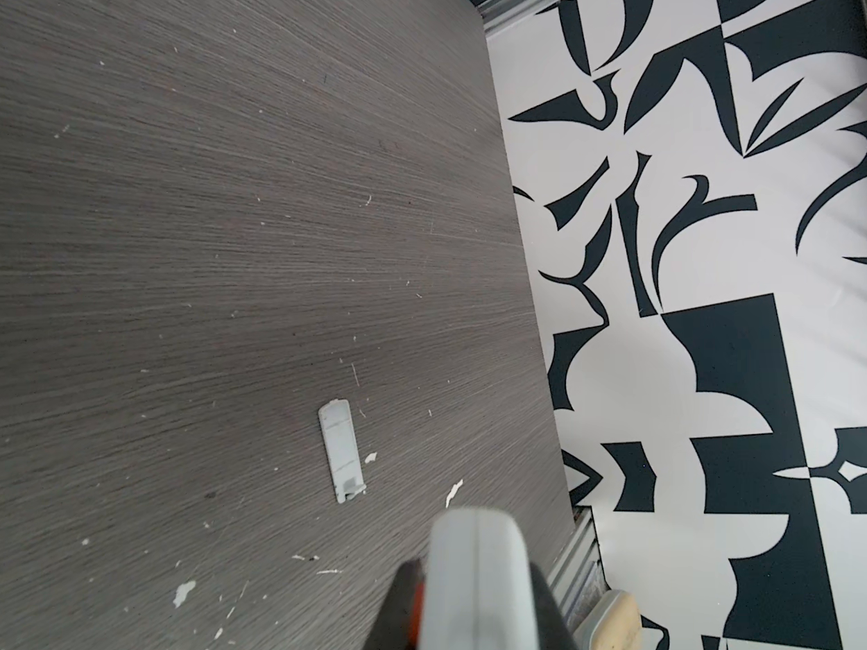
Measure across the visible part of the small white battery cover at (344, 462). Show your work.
Real span ≈ 6.4 cm
Endpoints: (331, 400), (352, 499)
Span in pixels = √((352 - 331)² + (499 - 400)²) = 101 px
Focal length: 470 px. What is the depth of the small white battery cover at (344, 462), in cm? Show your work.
Depth = focal length · real span / span in pixels = 470 · 6.4 / 101 = 29.8 cm
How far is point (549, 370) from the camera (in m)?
0.732
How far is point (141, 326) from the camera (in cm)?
22.0
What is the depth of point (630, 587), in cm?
70.1
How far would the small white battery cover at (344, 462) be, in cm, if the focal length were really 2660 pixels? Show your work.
Depth = focal length · real span / span in pixels = 2660 · 6.4 / 101 = 168.6 cm
